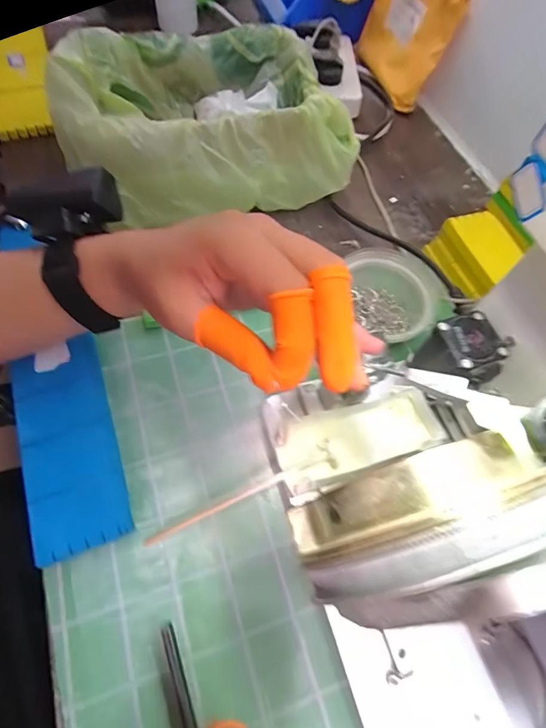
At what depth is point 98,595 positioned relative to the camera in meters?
0.278

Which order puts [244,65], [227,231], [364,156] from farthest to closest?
1. [364,156]
2. [244,65]
3. [227,231]

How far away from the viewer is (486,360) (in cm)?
26.4

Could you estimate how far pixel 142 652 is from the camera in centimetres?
26.6

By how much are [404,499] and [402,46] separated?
64.8 cm

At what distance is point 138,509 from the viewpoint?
0.306 metres

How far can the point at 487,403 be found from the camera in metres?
0.177

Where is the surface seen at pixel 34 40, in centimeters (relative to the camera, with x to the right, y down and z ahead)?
(-31.5, -42.8, 51.5)

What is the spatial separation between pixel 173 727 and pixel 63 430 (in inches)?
8.50

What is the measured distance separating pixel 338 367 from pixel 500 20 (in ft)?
1.867

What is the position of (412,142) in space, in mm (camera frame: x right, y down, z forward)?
(195, -309, 543)

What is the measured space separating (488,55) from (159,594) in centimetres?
70.7

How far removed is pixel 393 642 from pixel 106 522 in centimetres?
21.2

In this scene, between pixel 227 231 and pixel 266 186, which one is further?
pixel 266 186

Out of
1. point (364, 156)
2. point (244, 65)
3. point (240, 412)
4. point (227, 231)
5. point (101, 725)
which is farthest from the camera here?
point (364, 156)

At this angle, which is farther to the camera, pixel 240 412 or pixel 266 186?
pixel 266 186

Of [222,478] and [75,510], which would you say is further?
[222,478]

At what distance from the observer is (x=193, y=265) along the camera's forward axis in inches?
7.65

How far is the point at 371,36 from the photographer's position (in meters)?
0.560

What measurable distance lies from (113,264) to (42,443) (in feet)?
0.537

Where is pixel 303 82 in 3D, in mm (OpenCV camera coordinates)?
(30, -278, 384)

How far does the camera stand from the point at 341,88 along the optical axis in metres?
0.505

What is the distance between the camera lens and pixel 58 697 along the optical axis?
0.829 ft
